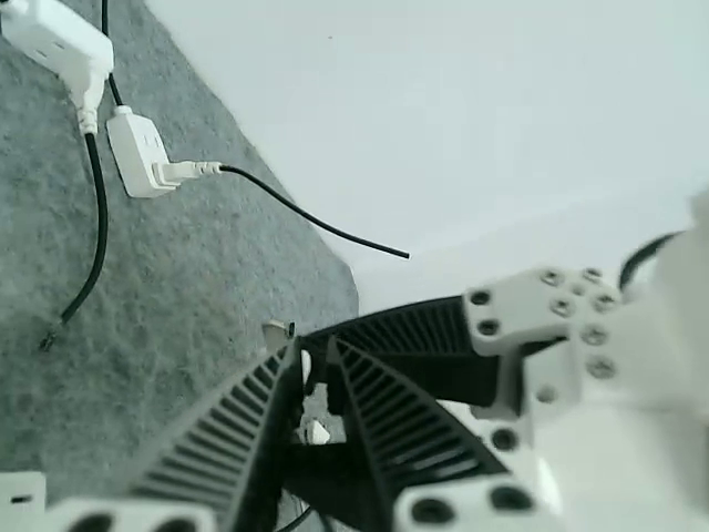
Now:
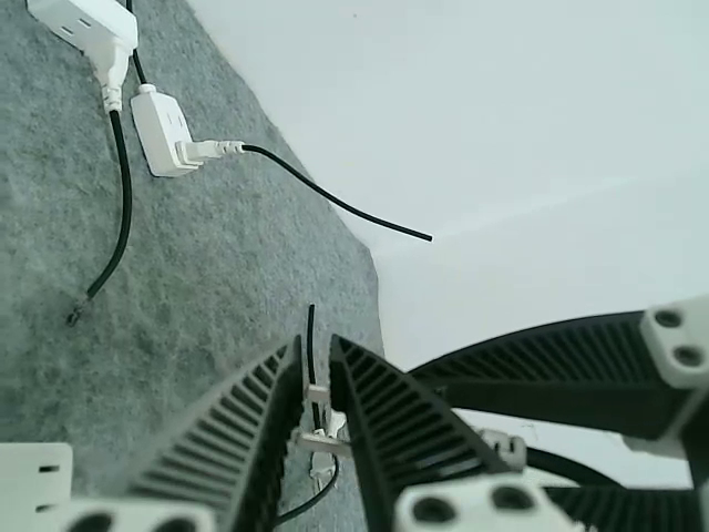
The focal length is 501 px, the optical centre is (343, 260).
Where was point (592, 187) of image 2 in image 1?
[564, 203]
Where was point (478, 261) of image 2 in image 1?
[456, 276]
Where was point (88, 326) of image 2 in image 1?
[62, 351]
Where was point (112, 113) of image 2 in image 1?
[87, 136]
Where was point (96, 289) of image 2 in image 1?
[72, 313]
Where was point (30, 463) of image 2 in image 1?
[3, 494]
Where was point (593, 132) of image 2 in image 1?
[563, 149]
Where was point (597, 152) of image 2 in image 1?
[568, 168]
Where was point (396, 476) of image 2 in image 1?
on the gripper
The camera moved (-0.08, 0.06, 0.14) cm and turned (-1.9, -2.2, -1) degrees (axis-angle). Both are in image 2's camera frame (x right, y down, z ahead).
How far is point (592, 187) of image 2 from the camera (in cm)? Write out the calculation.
In image 1: (564, 203)
Lens distortion: small
Without the rotation = (564, 203) rotated by (1.9, 2.2, 1) degrees = (590, 189)
Disparity in x = 590 - 592 = -2 px, too small to triangulate
Depth: about 58.9 cm
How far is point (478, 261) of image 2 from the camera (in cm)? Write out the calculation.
In image 1: (456, 276)
Lens distortion: small
Without the rotation = (456, 276) rotated by (1.9, 2.2, 1) degrees = (476, 262)
Disparity in x = 476 - 478 = -2 px, too small to triangulate
Depth: about 63.7 cm
